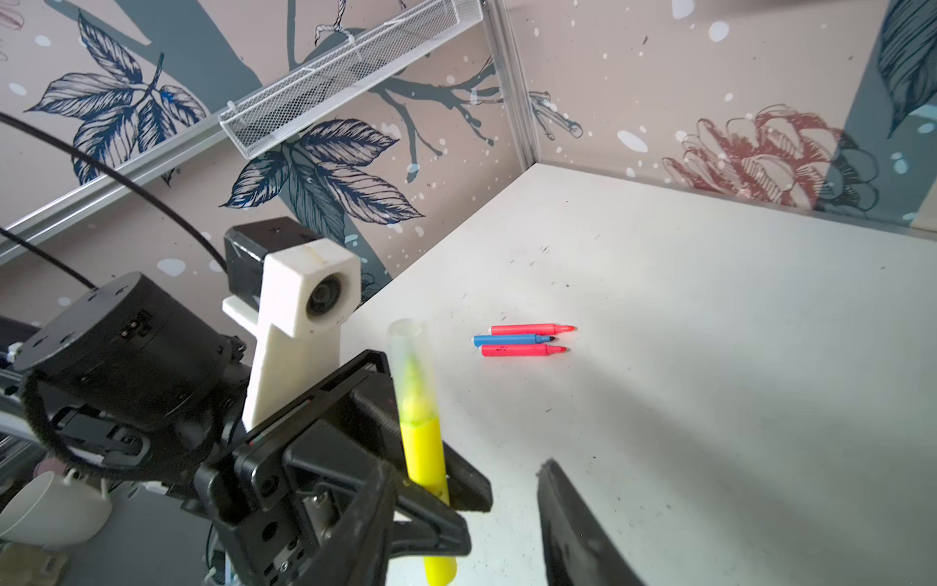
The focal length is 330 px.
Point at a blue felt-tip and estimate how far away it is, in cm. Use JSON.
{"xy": [511, 340], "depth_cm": 46.7}
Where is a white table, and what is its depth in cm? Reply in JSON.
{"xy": [710, 355], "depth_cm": 36.8}
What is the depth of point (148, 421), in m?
0.168
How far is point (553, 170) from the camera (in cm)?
75.6
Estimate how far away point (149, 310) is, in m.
0.163
